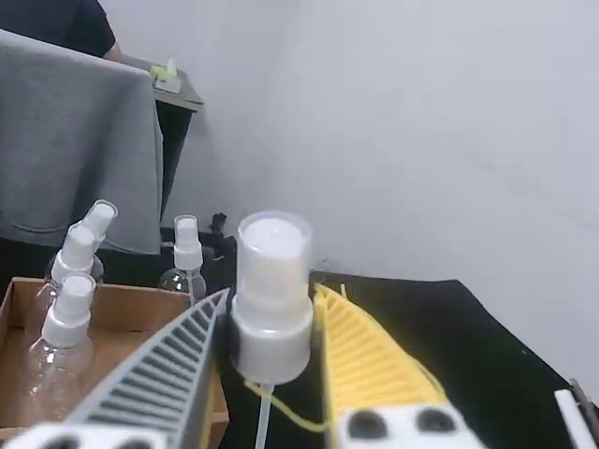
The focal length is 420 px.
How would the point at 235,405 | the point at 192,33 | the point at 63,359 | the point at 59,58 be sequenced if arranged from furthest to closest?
the point at 192,33 > the point at 59,58 > the point at 235,405 > the point at 63,359

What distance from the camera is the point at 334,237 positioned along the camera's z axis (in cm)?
107.4

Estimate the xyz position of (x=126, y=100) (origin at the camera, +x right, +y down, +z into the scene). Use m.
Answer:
(-0.220, -0.161, 0.580)

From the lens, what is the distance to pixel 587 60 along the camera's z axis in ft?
2.15

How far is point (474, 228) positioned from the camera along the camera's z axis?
2.582ft

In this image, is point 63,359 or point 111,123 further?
point 111,123

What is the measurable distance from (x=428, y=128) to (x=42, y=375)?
79.9 centimetres

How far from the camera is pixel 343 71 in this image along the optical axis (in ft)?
3.47

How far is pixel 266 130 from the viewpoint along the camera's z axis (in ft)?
4.31

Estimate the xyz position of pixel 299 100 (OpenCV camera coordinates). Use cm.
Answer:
(3.2, -33.2, 118.8)

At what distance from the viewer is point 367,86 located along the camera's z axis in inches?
39.23

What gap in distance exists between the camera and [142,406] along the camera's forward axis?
0.08 m

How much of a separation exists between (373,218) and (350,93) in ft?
1.03

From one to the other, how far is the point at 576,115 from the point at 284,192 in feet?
2.42

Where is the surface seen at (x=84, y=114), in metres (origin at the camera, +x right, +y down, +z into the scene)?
(-0.266, -0.136, 0.557)

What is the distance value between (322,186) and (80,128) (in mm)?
658

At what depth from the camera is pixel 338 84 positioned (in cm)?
107.0

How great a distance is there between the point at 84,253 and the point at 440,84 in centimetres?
78.1

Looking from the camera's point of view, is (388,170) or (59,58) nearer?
(59,58)

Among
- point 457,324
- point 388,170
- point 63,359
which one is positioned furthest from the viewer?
point 388,170

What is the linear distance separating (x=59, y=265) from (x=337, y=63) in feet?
3.12

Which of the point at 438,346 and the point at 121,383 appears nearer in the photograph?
the point at 121,383

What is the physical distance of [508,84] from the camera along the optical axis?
74.8 cm
